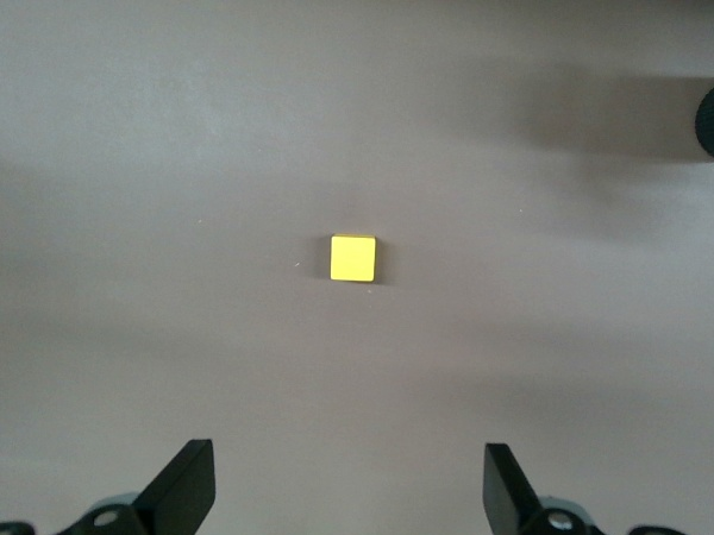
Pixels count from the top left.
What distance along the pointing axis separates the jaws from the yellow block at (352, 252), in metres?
0.370m
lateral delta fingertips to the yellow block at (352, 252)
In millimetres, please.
Left: 21mm
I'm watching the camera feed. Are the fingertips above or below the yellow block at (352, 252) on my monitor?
Below
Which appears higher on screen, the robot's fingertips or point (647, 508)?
The robot's fingertips
